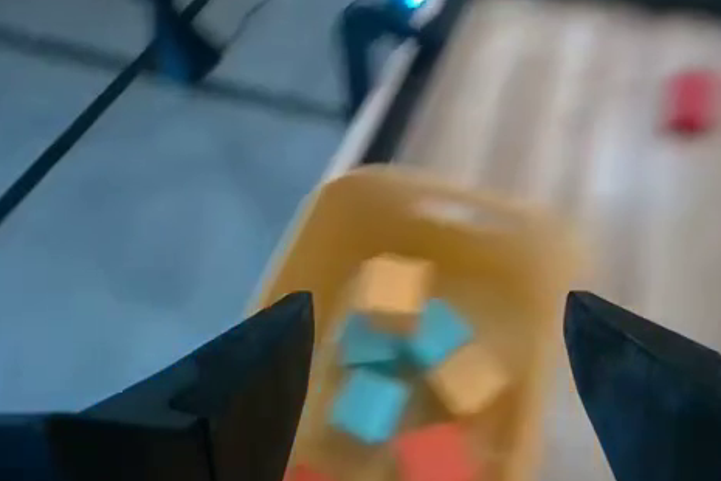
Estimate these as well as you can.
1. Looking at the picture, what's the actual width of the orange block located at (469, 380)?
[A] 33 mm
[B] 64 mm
[A] 33 mm
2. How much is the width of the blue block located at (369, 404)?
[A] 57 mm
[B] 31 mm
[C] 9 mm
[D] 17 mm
[B] 31 mm
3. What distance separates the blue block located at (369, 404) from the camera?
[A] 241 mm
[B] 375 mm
[A] 241 mm
